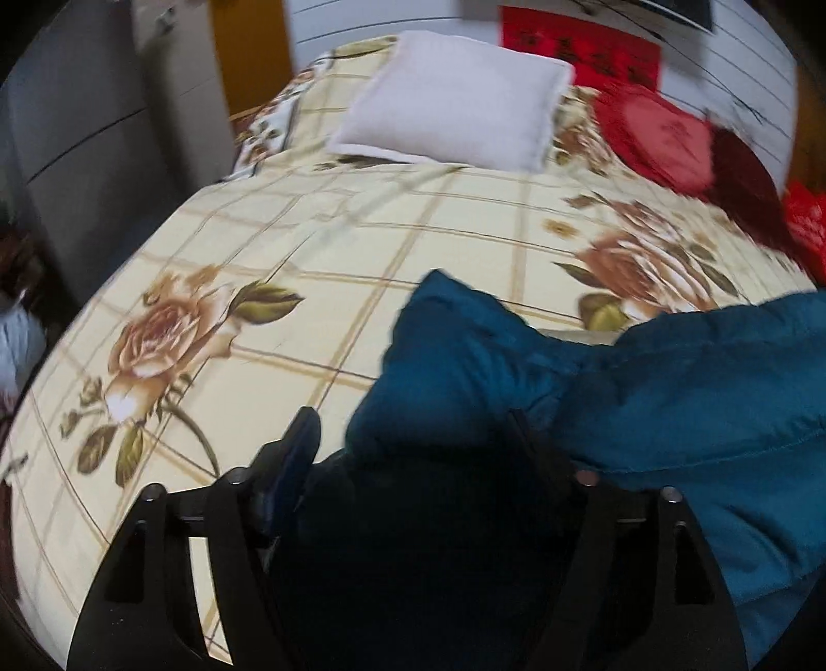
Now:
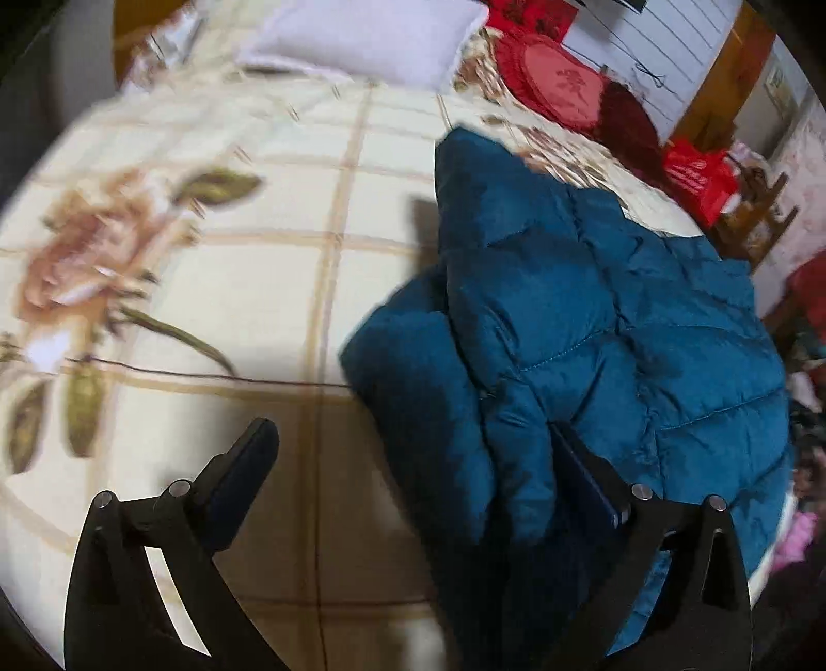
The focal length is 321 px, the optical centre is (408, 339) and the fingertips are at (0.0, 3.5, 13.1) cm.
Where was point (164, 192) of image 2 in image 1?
[225, 296]
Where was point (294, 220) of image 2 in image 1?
[307, 347]
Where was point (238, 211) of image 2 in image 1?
[267, 330]
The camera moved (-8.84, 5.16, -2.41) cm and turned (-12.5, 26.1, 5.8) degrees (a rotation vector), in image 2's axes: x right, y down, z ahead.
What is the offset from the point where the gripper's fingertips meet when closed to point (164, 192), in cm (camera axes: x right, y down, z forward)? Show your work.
Same point in image 1: (225, 296)
Lens distortion: too large to triangulate
Depth ≈ 17.4 cm
Right of the camera ≈ -18.9 cm
Down from the camera ≈ -11.4 cm
From the fingertips = (right, down, depth) - fingertips = (-18.9, -11.4, 17.4) - (0.0, 3.5, 13.1) = (-18.9, -14.9, 4.3) cm
Between the fingers? no
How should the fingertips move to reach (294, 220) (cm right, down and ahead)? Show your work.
Same point in image 1: (307, 347)
Lens distortion: small
With the camera's turn undone = (307, 347) rotated by (12.5, -26.1, -5.8) degrees = (96, 289)
Shift in x = 96 - 294 = -198 px
Pixels from centre = 96 - 408 = -312 px
Depth = (focal length · move right - pixels from centre · move ahead) / shift = (321 · (-8.84) - (-312) · (-2.41)) / (-198) = (-2837.64 - 751.92) / (-198) = -3589.56 / (-198) = 18.1 cm
Right of the camera ≈ -7.1 cm
Down from the camera ≈ -7.5 cm
From the fingertips = (right, down, depth) - fingertips = (-7.1, -7.5, 18.1) - (0.0, 3.5, 13.1) = (-7.1, -11.0, 5.0) cm
Between the fingers? no
